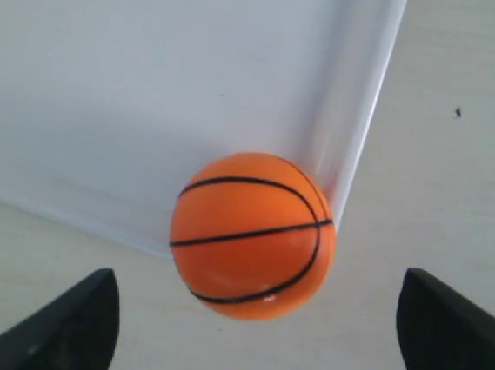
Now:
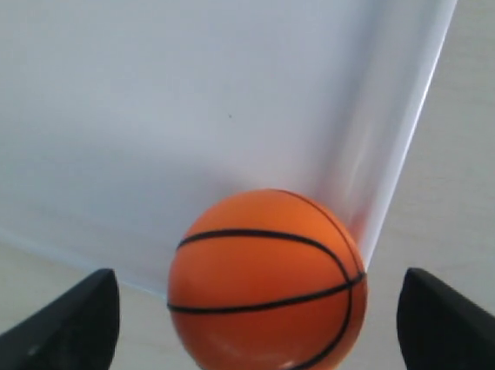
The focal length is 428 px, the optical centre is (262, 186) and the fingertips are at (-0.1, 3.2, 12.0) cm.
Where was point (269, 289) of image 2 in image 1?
[253, 222]
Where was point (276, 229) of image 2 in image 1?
[260, 177]
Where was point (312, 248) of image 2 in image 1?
[289, 193]
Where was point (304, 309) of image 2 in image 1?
[281, 240]
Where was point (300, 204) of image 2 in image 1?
[280, 162]
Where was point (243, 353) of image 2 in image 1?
[229, 275]
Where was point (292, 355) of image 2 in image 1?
[269, 279]
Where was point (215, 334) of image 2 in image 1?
[207, 260]
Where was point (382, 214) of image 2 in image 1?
[350, 180]
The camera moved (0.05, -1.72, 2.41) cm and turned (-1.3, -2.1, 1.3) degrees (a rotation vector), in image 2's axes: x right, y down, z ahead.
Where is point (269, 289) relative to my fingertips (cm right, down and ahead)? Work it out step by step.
Match in image 1: (253, 222)
Lens distortion: small
Without the rotation = (253, 222) rotated by (1.3, 2.1, -1.3) degrees = (269, 212)
Disparity in y = 212 - 289 = -77 px
Pixels from centre = 212 - 186 = 26 px
Depth = (focal length * move down - pixels from centre * move ahead) / disparity = (428 * (-1.72) - 26 * 2.41) / (-77) = (-736.16 - 62.66) / (-77) = -798.82 / (-77) = 10.4 cm
Right of the camera = (x - centre x) * depth / focal length = (269 - 262) * 10.4 / 428 = 0.2 cm
Down from the camera = (y - centre y) * depth / focal length = (289 - 186) * 10.4 / 428 = 2.5 cm
From the fingertips = (right, down, depth) - fingertips = (0.2, 2.5, 10.4) - (-0.1, 3.2, 12.0) = (0.3, -0.7, -1.6) cm
Between the fingers? maybe
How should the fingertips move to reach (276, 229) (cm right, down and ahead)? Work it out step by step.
Match in image 1: (260, 177)
Lens distortion: small
Without the rotation = (260, 177) rotated by (1.3, 2.1, -1.3) degrees = (275, 167)
Disparity in y = 167 - 229 = -62 px
Pixels from centre = 167 - 186 = -19 px
Depth = (focal length * move down - pixels from centre * move ahead) / disparity = (428 * (-1.72) - (-19) * 2.41) / (-62) = (-736.16 - (-45.79)) / (-62) = -690.37 / (-62) = 11.1 cm
Right of the camera = (x - centre x) * depth / focal length = (276 - 262) * 11.1 / 428 = 0.4 cm
Down from the camera = (y - centre y) * depth / focal length = (229 - 186) * 11.1 / 428 = 1.1 cm
From the fingertips = (right, down, depth) - fingertips = (0.4, 1.1, 11.1) - (-0.1, 3.2, 12.0) = (0.5, -2.1, -0.9) cm
Between the fingers? no
